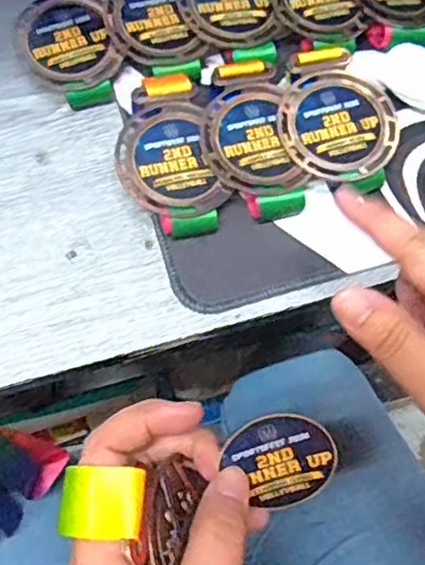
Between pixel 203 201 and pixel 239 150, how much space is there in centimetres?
3.5

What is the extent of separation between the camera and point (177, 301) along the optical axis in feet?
1.158

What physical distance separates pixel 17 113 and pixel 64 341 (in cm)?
14.3

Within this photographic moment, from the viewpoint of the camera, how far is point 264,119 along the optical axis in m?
0.368

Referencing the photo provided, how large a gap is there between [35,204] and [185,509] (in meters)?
0.195

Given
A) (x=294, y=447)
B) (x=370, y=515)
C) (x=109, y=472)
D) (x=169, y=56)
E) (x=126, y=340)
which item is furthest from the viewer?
(x=370, y=515)

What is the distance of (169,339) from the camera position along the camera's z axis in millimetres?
349

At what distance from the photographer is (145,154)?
35.7 cm

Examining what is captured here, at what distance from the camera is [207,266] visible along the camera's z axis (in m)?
0.360

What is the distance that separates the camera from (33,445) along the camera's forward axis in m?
0.427

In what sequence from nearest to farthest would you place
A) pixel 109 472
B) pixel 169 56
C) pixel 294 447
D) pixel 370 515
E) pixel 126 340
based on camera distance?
pixel 109 472 → pixel 294 447 → pixel 126 340 → pixel 169 56 → pixel 370 515

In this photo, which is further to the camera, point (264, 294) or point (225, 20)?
point (225, 20)

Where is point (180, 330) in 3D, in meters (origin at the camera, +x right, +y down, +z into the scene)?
(-0.017, 0.026, 0.350)

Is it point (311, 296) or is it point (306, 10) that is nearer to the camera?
point (311, 296)

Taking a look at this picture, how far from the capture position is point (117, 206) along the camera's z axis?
37.5cm

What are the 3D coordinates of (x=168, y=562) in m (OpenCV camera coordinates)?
(-0.016, 0.103, 0.244)

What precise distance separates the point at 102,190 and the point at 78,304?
0.070m

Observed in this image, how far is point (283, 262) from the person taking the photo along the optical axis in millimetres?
364

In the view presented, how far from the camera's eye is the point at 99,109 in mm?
395

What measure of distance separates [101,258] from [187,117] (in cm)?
9.0

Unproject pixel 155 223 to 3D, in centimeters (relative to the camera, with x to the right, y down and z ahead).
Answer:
(-3.1, -3.2, 36.6)

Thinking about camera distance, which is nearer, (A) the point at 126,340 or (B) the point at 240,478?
(B) the point at 240,478

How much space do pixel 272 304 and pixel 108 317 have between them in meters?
0.087
